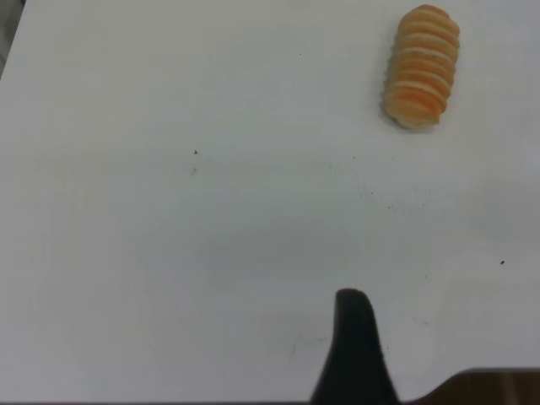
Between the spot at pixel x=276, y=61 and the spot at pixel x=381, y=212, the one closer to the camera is the spot at pixel x=381, y=212.
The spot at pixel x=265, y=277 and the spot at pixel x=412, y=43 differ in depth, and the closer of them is the spot at pixel x=265, y=277.
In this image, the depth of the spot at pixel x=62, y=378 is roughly 15.9 in.
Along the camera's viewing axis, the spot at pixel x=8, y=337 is 16.5 in out.
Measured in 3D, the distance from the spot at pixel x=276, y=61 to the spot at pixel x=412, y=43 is 5.5 in.
